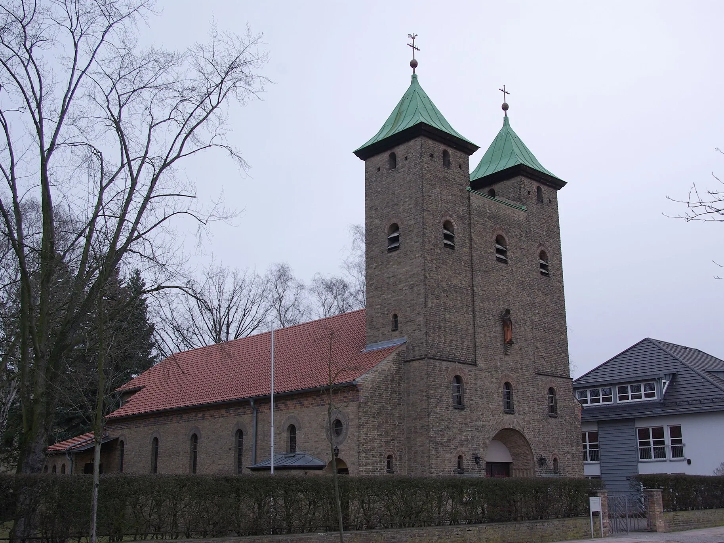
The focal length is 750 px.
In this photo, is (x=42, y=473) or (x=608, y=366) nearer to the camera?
(x=42, y=473)

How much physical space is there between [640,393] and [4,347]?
90.2 feet

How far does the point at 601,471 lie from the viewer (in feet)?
117

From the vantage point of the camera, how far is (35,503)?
46.5 ft

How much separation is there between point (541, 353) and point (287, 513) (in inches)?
574

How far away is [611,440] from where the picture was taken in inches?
1399

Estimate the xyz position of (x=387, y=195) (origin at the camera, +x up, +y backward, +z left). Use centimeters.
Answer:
(271, -2674, -90)

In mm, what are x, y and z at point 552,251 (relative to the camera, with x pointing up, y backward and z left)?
(801, -30314, -7691)

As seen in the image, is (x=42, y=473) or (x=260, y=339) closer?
(x=42, y=473)

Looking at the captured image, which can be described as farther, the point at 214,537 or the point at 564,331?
the point at 564,331

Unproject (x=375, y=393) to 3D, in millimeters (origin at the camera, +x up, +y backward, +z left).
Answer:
(-3789, -23357, -415)

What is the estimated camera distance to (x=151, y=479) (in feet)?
50.5

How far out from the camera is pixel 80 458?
34.7 m

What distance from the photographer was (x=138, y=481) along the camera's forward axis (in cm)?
1521

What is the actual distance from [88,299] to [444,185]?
532 inches

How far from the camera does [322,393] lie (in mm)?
23980

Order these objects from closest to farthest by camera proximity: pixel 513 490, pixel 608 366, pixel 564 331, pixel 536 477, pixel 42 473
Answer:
pixel 42 473
pixel 513 490
pixel 536 477
pixel 564 331
pixel 608 366

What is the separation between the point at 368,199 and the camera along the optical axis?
1078 inches

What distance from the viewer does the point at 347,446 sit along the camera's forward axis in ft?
74.9

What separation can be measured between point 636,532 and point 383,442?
336 inches

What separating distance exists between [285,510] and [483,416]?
395 inches

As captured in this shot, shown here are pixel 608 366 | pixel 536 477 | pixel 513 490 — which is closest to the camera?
pixel 513 490

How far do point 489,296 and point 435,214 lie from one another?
11.9 feet
